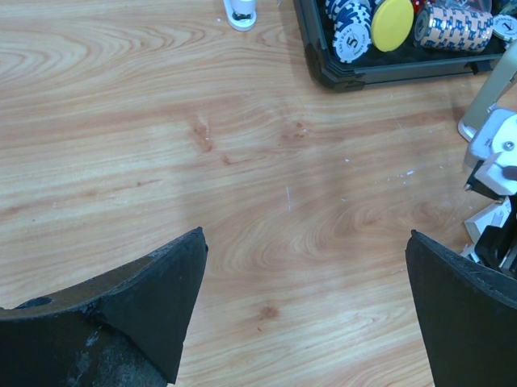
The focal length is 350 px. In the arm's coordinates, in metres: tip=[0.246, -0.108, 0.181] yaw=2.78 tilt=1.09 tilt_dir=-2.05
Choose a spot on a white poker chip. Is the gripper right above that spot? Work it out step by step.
White poker chip: pixel (508, 27)
Going straight down, the gripper lands at: (262, 250)
Gap right in the picture ≈ 0.254 m
Gap up in the picture ≈ 0.244 m
Picture right, in the arm's axes = (cos(yaw), sin(yaw)) = (cos(2.78), sin(2.78)) = (-0.935, 0.354)
Picture up, in the arm's axes = (-sin(yaw), cos(yaw)) = (-0.354, -0.935)
Move = gap right · picture right + gap up · picture up = 0.254 · (-0.935, 0.354) + 0.244 · (-0.354, -0.935) = (-0.324, -0.138) m
Goal = tip + move = (0.246, -0.108) + (-0.324, -0.138) = (-0.078, -0.246) m
Distance to move = √((-0.324)² + (-0.138)²) = 0.352 m
Lined up (within 0.02 m)? 0.352 ≥ 0.02, so no
